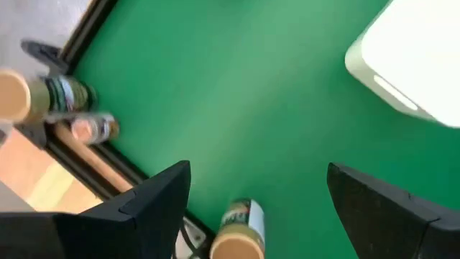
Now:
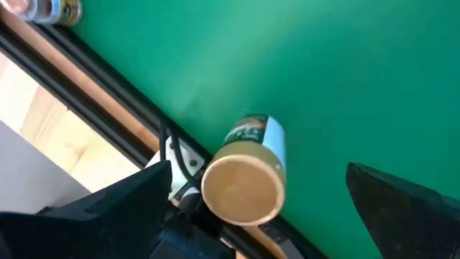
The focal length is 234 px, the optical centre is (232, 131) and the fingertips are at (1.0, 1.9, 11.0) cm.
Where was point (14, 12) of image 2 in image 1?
[82, 140]
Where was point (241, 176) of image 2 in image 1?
[237, 250]
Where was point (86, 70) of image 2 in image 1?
[123, 175]
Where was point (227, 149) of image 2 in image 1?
[227, 230]
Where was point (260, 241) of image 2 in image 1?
out of view
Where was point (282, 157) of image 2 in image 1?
[262, 233]
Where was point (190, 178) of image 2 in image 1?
[194, 250]
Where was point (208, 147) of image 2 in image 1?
[207, 223]
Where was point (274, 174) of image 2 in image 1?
[257, 246]
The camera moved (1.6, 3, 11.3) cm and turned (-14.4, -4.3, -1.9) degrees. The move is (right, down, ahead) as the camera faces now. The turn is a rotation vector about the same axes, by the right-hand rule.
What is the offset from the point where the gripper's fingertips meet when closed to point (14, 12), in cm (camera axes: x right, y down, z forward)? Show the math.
Same point in image 1: (82, 140)
Lens distortion: small
Corrected for the turn = (82, 140) rotated by (14.4, 4.3, 1.9) degrees = (103, 77)
Disparity in x = 103 - 14 = 89 px
Pixels from centre = 103 - 232 = -129 px
Depth = (focal length * move right - pixels from centre * move ahead) / disparity = (234 * 1.6 - (-129) * 11.3) / 89 = (374.4 - (-1457.7)) / 89 = 1832.1 / 89 = 20.6 cm
Right of the camera ~ -19.4 cm
Down from the camera ~ -10.6 cm
Offset = (right, down, depth) - fingertips = (-19.4, -10.6, 20.6) - (1.0, 1.9, 11.0) = (-20.4, -12.5, 9.6) cm
Is that point where the fingertips would close? no
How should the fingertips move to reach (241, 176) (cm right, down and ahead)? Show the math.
Same point in image 1: (237, 250)
Lens distortion: small
Corrected for the turn = (237, 250) rotated by (14.4, 4.3, 1.9) degrees = (251, 184)
Disparity in x = 251 - 241 = 10 px
Pixels from centre = 251 - 232 = 19 px
Depth = (focal length * move right - pixels from centre * move ahead) / disparity = (234 * 1.6 - 19 * 11.3) / 10 = (374.4 - 214.7) / 10 = 159.7 / 10 = 16.0 cm
Right of the camera = (x - centre x) * depth / focal length = (241 - 232) * 16.0 / 234 = 0.6 cm
Down from the camera = (y - centre y) * depth / focal length = (176 - 131) * 16.0 / 234 = 3.1 cm
Offset = (right, down, depth) - fingertips = (0.6, 3.1, 16.0) - (1.0, 1.9, 11.0) = (-0.4, 1.2, 5.0) cm
Is that point where the fingertips would close? no
